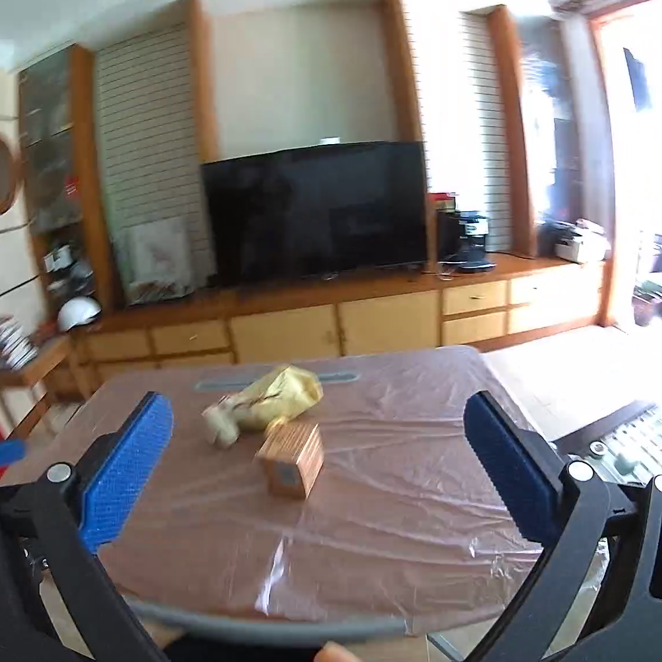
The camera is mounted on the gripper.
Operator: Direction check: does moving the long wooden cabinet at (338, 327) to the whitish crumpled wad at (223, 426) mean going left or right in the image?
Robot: left
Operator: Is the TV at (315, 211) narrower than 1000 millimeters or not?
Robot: yes
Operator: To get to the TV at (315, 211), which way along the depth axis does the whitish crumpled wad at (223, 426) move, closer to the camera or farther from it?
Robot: farther
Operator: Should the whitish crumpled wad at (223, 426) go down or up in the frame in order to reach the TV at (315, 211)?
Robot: up
